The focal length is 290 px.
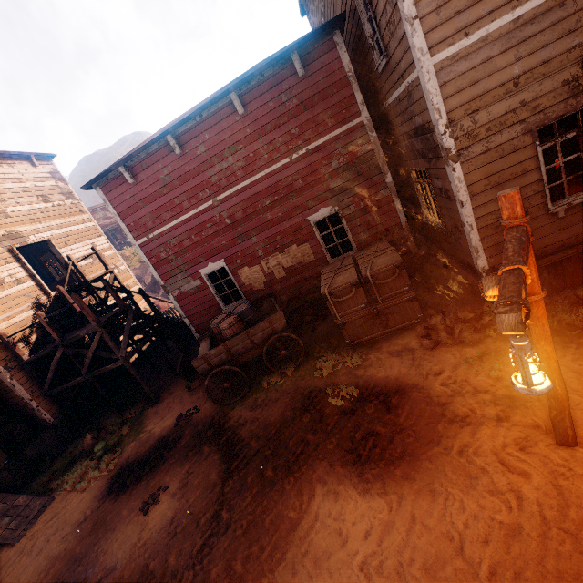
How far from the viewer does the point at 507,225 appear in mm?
2777

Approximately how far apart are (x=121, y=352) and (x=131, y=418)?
2436 millimetres

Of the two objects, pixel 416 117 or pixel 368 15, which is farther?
pixel 368 15

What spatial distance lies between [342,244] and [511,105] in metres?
5.50

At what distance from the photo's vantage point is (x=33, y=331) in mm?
11109

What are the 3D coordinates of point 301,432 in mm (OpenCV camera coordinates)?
(215, 2887, 5980)

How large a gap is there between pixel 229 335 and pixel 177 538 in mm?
4192

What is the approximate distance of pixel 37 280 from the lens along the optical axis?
1192cm

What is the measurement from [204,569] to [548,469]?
16.4 feet

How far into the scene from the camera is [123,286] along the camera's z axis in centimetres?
1338

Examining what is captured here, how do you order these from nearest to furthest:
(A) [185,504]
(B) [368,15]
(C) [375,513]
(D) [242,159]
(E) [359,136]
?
1. (C) [375,513]
2. (A) [185,504]
3. (B) [368,15]
4. (E) [359,136]
5. (D) [242,159]

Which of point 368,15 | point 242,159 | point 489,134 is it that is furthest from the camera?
point 242,159

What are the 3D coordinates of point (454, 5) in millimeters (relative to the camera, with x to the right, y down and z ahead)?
(2456, -4327, 4402)

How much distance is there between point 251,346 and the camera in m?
7.96

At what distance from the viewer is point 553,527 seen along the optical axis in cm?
312

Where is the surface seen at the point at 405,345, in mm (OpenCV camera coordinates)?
(2687, 1274, 6852)

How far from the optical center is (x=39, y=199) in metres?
13.4

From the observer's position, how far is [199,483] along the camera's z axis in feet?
19.9

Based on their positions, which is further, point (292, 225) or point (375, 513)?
point (292, 225)

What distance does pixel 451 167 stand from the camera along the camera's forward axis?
520 cm

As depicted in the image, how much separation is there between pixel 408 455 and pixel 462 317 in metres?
3.19

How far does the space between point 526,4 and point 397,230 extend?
193 inches

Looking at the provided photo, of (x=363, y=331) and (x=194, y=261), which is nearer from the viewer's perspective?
(x=363, y=331)
